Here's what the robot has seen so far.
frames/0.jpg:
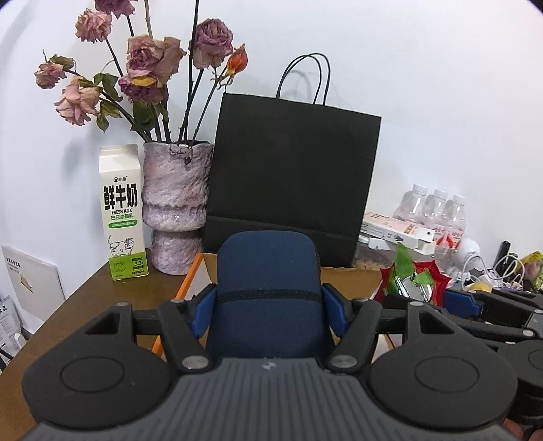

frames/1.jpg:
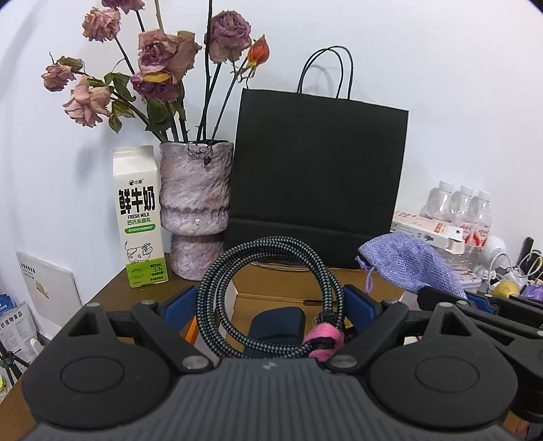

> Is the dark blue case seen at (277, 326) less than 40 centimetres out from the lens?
yep
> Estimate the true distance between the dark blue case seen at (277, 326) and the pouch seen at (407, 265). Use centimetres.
Around 17.6 centimetres.
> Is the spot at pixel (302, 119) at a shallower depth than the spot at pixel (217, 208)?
yep
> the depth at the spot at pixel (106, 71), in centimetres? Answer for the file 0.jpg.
About 41.3 centimetres from the camera.
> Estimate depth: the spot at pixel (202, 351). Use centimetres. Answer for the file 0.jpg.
It's 6.5 centimetres away.
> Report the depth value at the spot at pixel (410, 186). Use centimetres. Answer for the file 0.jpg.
Somewhere near 48.6 centimetres.
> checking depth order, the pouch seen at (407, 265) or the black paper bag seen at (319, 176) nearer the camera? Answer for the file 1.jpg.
Going with the pouch.
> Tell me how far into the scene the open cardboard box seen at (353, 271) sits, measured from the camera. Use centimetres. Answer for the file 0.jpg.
Roughly 41.2 centimetres.
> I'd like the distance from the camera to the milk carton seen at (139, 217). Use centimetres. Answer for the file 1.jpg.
Around 35.8 centimetres.
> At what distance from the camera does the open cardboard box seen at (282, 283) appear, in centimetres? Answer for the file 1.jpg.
Close to 39.2 centimetres.
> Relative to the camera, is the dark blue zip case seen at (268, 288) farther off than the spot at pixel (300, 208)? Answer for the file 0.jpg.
nope
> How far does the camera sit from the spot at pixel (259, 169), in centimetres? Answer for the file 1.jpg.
Around 36.4 centimetres.
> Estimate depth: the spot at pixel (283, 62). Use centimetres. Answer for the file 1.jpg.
I'd say 39.9 centimetres.
